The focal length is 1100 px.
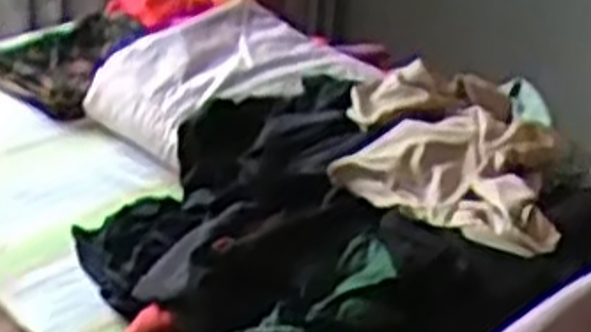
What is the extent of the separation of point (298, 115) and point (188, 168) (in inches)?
6.15

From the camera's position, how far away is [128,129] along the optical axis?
1454 millimetres

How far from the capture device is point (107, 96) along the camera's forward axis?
1.485 meters

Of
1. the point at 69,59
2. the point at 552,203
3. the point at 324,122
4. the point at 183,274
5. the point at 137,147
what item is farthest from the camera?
the point at 69,59

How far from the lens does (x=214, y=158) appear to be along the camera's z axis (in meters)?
1.286

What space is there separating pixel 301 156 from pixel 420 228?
0.253 meters

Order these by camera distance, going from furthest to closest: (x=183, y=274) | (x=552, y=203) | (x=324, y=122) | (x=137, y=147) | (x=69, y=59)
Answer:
1. (x=69, y=59)
2. (x=137, y=147)
3. (x=324, y=122)
4. (x=552, y=203)
5. (x=183, y=274)

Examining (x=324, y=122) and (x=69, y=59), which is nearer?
(x=324, y=122)

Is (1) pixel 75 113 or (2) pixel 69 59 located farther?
(2) pixel 69 59

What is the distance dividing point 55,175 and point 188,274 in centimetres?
52.9

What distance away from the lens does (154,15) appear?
170.1 cm

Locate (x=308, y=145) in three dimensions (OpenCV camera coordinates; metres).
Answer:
(0.015, -0.023, 1.224)

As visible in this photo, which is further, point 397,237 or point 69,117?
point 69,117

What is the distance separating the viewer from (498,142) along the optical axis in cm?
116.2

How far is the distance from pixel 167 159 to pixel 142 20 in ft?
1.229

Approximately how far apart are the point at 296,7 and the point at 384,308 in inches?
81.16

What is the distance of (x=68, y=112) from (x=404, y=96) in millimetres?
506

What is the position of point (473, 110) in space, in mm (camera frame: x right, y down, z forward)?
(201, -63, 1229)

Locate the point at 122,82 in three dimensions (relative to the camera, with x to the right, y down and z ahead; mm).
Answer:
(-229, -112, 1477)

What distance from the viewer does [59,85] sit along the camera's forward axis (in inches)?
60.91

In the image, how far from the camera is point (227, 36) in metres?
1.513

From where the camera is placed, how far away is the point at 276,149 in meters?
1.229

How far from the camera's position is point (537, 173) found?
112.9 centimetres
